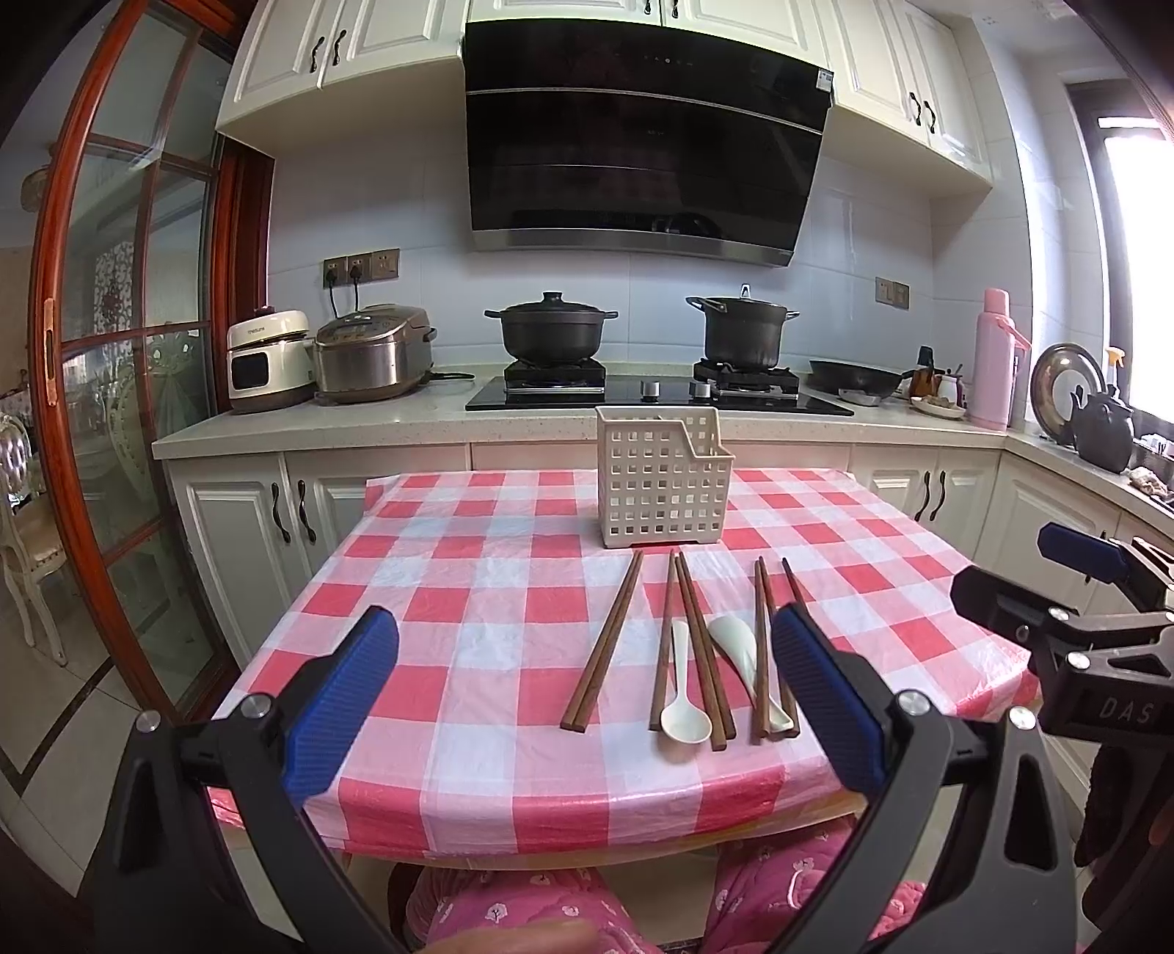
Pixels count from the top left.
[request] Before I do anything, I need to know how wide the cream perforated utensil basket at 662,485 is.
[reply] Approximately 15 centimeters.
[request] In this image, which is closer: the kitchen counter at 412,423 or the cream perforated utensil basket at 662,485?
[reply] The cream perforated utensil basket.
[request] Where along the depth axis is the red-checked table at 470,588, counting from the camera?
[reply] Approximately 43 centimeters.
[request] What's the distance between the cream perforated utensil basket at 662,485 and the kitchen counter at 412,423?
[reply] Approximately 45 centimeters.
